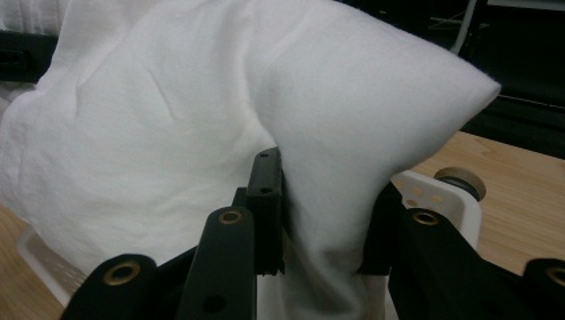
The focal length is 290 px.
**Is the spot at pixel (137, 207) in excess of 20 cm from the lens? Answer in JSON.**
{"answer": false}

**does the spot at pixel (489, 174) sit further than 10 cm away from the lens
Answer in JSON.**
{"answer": true}

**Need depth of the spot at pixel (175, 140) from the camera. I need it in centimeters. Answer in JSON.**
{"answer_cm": 12.3}

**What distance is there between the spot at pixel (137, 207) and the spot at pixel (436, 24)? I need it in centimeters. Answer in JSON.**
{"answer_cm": 193.9}

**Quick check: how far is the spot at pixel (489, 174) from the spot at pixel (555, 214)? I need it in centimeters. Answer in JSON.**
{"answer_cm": 6.2}

